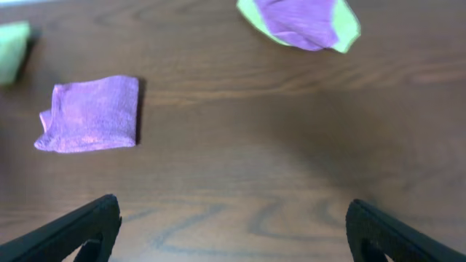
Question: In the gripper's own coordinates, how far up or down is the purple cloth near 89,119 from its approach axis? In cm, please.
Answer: 6.8 centimetres down

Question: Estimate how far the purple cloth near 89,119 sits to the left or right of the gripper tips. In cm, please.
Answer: 22.5 centimetres left

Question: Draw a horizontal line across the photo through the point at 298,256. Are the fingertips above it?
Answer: yes

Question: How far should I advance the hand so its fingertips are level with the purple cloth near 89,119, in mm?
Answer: ~271 millimetres

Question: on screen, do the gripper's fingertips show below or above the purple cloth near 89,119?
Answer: below

